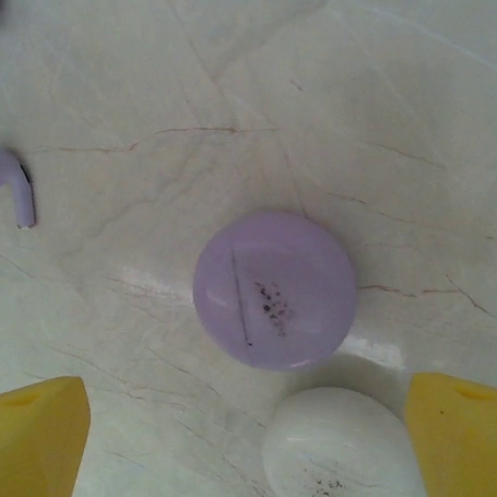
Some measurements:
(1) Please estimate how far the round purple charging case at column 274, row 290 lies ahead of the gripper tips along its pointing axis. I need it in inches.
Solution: 1.3 in.
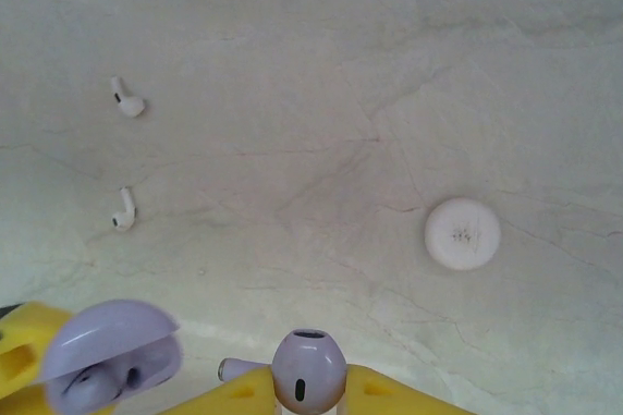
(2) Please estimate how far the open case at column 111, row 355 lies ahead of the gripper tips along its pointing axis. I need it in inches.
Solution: 1.8 in.
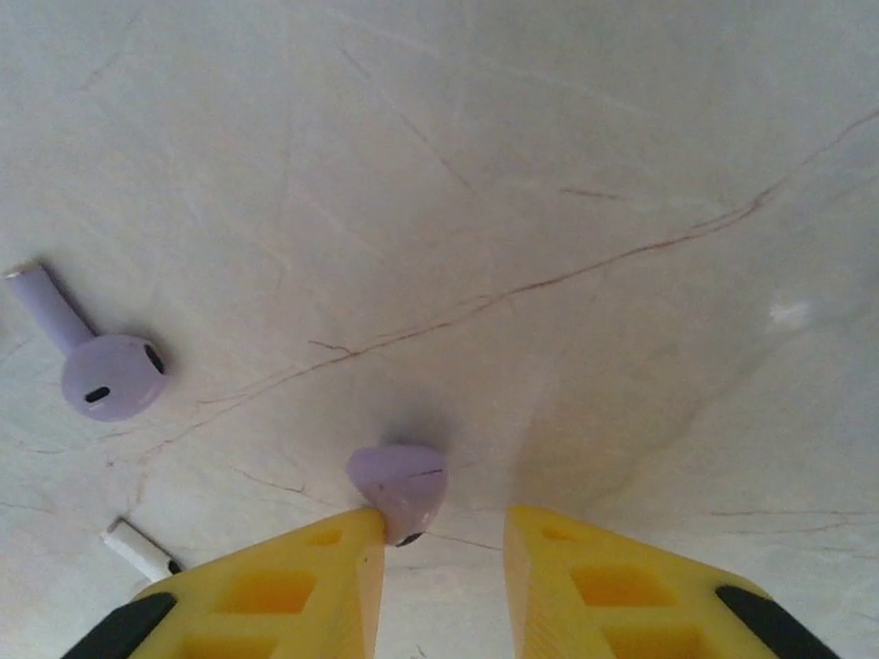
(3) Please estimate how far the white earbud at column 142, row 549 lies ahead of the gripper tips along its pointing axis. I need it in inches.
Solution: 1.1 in.
